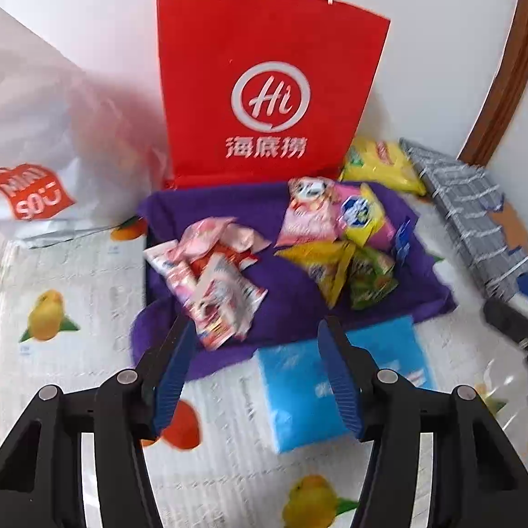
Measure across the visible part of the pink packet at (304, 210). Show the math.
Actual size ≈ 7.5 cm
Opposite edges: (303, 177), (306, 242)
Apparent size = √((306 - 303)² + (242 - 177)²) = 65 px
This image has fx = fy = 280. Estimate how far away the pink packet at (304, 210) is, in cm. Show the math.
Distance from the camera = focal length · actual size / apparent size = 280 · 7.5 / 65 = 32.3 cm
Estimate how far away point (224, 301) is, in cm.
24.4
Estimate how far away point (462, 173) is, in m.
0.483
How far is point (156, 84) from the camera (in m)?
0.324
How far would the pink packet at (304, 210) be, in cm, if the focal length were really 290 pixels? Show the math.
Distance from the camera = focal length · actual size / apparent size = 290 · 7.5 / 65 = 33.5 cm
